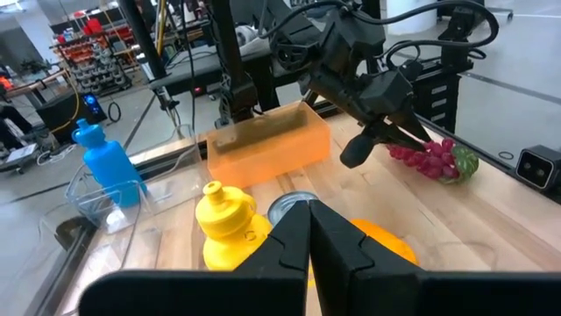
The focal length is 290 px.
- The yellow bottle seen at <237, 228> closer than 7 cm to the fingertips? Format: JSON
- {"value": false}
